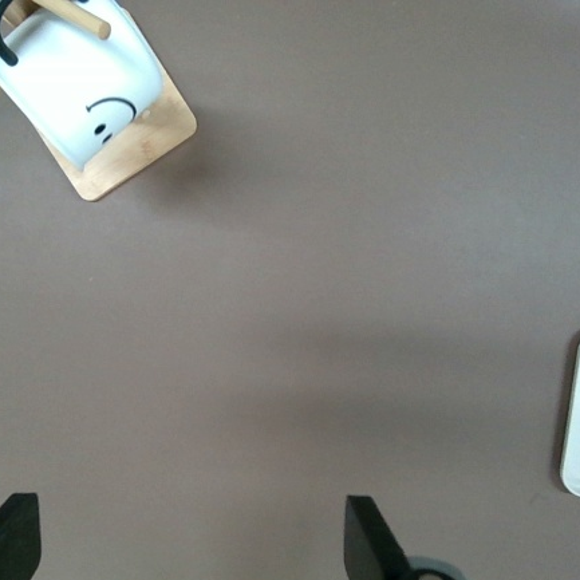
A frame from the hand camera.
The planar move that aligns the end effector with the white cup @ 79,86 is 8 cm left and 20 cm up.
Projected onto the approach axis, the distance from the fingertips to the white cup @ 79,86 comes to 17 cm.
